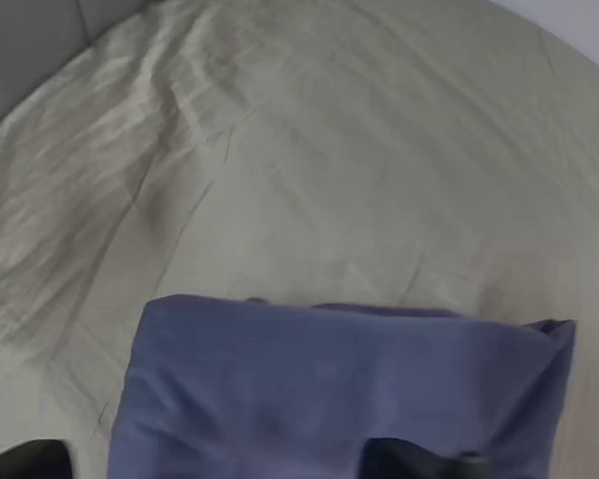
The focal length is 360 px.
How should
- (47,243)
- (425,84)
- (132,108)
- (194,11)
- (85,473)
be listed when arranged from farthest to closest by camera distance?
(194,11), (425,84), (132,108), (47,243), (85,473)

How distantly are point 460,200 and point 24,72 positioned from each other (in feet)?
1.392

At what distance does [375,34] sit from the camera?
403 mm

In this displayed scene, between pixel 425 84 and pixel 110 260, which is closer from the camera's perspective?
pixel 110 260

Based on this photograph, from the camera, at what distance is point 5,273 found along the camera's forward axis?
17.2 cm

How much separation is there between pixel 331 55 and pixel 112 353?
34.5 centimetres

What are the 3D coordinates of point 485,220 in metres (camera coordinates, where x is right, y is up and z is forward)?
(0.144, 0.018, 0.255)

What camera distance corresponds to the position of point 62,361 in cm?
15.2

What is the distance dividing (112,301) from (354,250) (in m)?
0.147

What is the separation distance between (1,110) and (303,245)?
0.325 metres

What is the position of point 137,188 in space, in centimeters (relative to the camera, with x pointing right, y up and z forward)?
(-10.8, 3.7, 22.2)

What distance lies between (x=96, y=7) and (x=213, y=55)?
0.189 m

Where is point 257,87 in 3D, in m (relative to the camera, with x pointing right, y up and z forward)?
(-0.033, 0.137, 0.300)

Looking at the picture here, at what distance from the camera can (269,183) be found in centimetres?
23.8

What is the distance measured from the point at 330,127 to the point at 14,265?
255 mm

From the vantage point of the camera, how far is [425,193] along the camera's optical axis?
257mm

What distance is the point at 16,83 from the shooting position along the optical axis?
262mm

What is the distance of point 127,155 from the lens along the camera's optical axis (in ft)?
0.781

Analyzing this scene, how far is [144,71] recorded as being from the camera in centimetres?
30.2

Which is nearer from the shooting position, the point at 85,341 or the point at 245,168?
the point at 85,341

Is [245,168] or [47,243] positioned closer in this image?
[47,243]

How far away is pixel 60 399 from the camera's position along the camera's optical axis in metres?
0.141

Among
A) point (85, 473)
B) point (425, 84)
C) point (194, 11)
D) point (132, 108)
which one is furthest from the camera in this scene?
point (194, 11)
